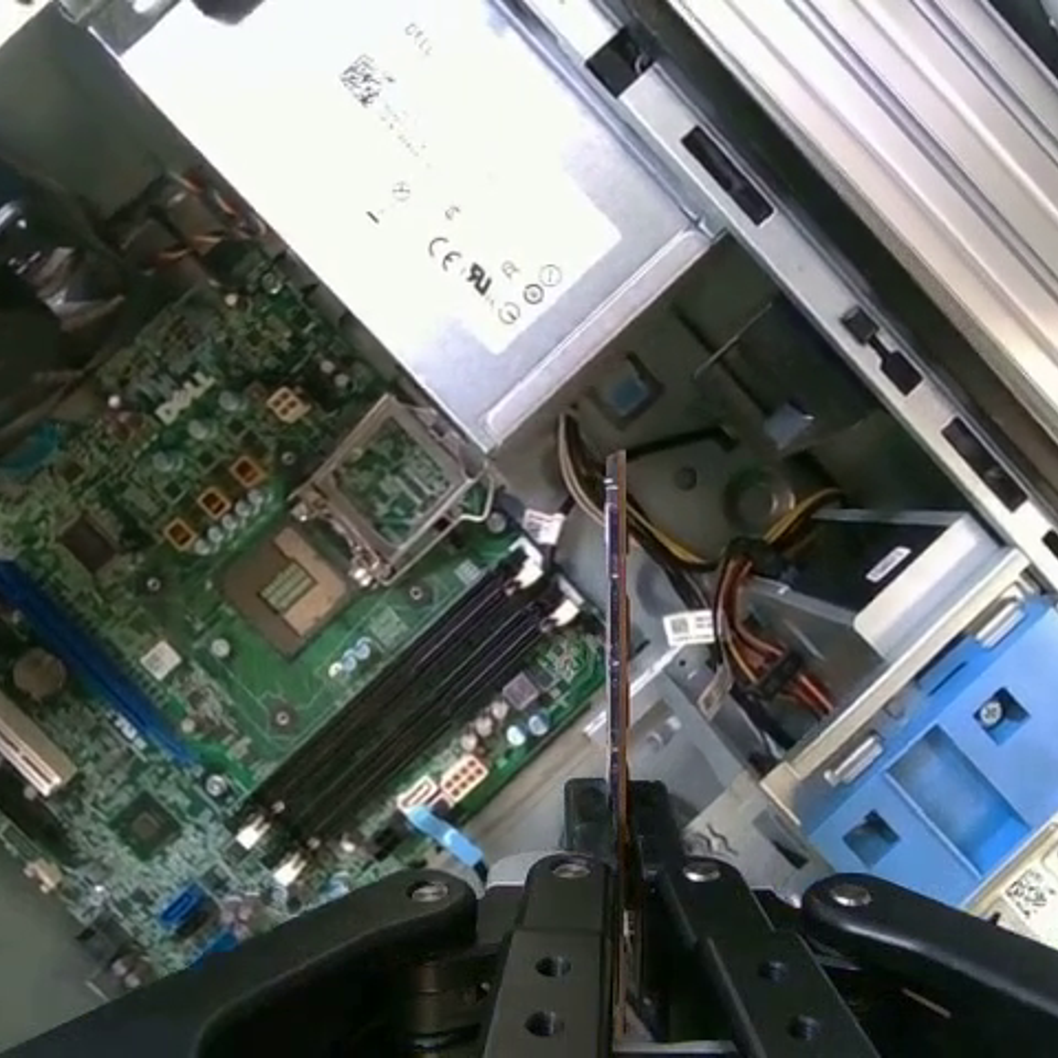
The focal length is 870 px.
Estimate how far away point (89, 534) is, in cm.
34.9
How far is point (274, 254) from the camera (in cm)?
35.3
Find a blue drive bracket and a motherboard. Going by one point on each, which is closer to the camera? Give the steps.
Blue drive bracket: pixel (1012, 721), depth ~ 21.3 cm
Motherboard: pixel (239, 640), depth ~ 35.4 cm
Comparison: 21.3 < 35.4
Closer to the camera: blue drive bracket
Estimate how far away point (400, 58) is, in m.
0.209
